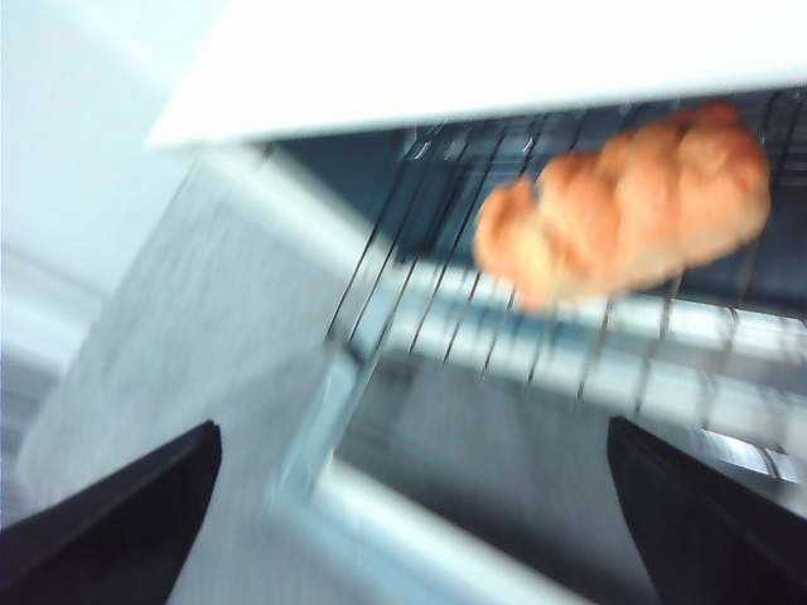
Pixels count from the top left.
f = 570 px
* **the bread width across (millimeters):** 57
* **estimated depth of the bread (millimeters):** 193
